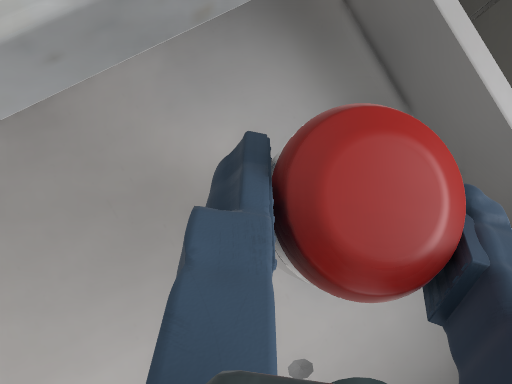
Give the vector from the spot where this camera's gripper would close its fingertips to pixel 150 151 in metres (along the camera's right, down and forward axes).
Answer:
(-0.063, -0.016, 0.071)

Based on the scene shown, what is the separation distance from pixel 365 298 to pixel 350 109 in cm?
5.6

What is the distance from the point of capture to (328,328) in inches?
8.84

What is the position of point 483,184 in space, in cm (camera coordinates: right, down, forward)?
(13.1, -0.4, 22.2)

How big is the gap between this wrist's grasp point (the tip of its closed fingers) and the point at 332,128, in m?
0.044

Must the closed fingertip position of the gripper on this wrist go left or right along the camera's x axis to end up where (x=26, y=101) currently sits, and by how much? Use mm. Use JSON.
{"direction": "left", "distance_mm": 74}

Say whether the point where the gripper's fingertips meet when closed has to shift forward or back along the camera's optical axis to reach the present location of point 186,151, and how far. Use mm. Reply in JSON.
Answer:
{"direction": "forward", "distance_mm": 74}

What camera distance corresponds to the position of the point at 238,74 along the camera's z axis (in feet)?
0.768

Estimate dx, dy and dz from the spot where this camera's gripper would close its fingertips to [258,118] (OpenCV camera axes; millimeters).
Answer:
(-1, -37, 82)

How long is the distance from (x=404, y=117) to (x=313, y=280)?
0.056 m

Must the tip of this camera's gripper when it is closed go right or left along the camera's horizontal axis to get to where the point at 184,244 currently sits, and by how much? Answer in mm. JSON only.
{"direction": "left", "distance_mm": 18}

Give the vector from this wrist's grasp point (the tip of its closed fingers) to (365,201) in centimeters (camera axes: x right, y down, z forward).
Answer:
(2.8, 1.0, -4.2)

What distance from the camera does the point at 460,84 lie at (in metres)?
0.200

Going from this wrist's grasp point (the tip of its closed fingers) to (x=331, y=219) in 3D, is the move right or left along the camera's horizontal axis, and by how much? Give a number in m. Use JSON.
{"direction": "right", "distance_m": 0.018}

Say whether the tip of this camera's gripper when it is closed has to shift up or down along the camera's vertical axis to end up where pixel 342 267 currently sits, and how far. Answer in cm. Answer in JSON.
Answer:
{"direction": "down", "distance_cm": 2.9}

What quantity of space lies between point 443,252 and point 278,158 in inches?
2.19

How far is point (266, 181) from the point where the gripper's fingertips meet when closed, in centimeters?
3.8

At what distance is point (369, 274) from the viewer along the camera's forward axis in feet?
0.354

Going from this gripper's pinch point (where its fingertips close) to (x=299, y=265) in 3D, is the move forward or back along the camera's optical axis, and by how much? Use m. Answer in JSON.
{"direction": "back", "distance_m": 0.038}

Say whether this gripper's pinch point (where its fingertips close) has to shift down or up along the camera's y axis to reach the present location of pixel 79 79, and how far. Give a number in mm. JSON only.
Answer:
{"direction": "up", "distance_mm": 29}
